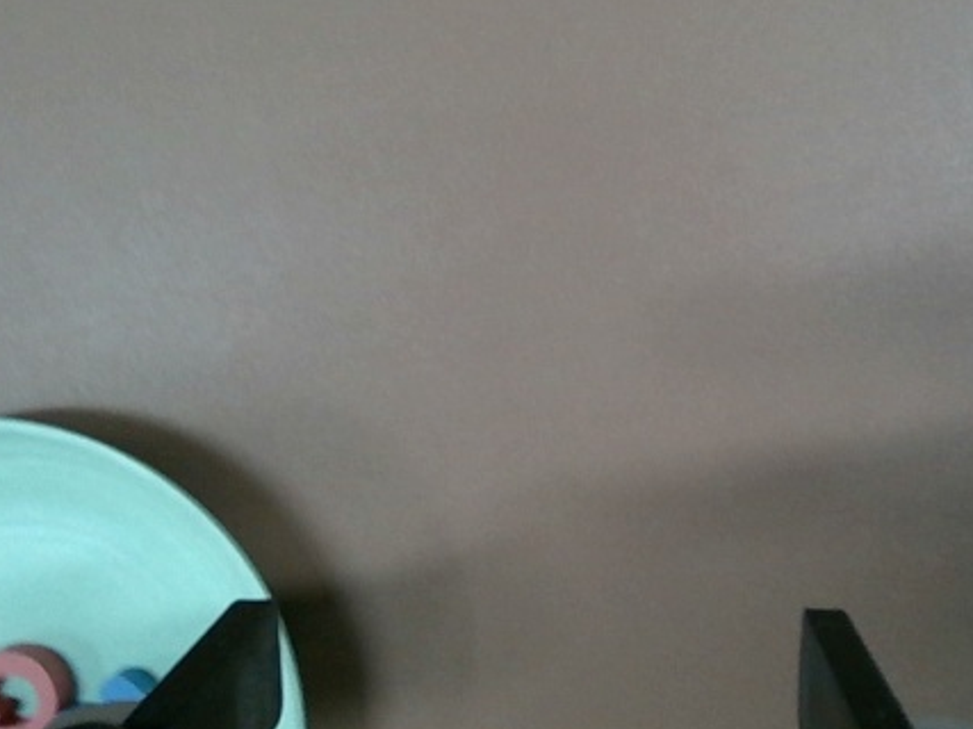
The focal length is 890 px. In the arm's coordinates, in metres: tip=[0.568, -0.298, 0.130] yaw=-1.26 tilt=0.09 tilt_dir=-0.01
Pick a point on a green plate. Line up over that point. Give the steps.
Green plate: pixel (5, 529)
Where the gripper would land: (556, 499)
Gap right in the picture ≈ -0.183 m
Gap up in the picture ≈ -0.005 m
Picture right, in the arm's axes = (cos(yaw), sin(yaw)) = (cos(-1.26), sin(-1.26)) = (0.306, -0.952)
Picture up, in the arm's axes = (-sin(yaw), cos(yaw)) = (0.952, 0.306)
Move = gap right × picture right + gap up × picture up = -0.183 × (0.306, -0.952) + (-0.005) × (0.952, 0.306) = (-0.061, 0.173) m
New position = tip + move = (0.568, -0.298) + (-0.061, 0.173) = (0.507, -0.125) m
Distance to move = √((-0.061)² + 0.173²) = 0.183 m
Lined up to begin with (within 0.02 m)? 0.183 ≥ 0.02, so no
